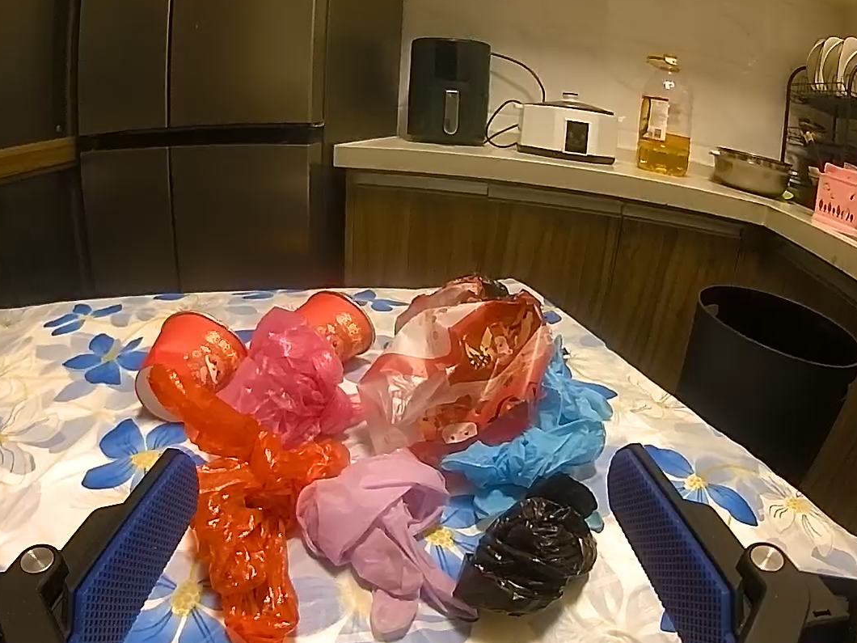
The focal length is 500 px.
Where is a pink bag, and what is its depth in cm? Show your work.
Position in the image: (295, 387)
Edges: (249, 348), (353, 423)
Size in pixels = √((353 - 249)² + (423 - 348)²) = 128 px
Physical size ≈ 9.0 cm
Depth = focal length × physical size / size in pixels = 500 × 9.0 / 128 = 35.2 cm
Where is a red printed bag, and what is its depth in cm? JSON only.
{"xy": [477, 370], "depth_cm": 32.4}
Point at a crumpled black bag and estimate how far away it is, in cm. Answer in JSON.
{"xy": [534, 556], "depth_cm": 22.2}
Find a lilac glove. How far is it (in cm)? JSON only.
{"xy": [380, 524], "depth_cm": 24.9}
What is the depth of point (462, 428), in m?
0.327
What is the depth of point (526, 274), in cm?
107.3
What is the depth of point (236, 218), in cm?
103.6
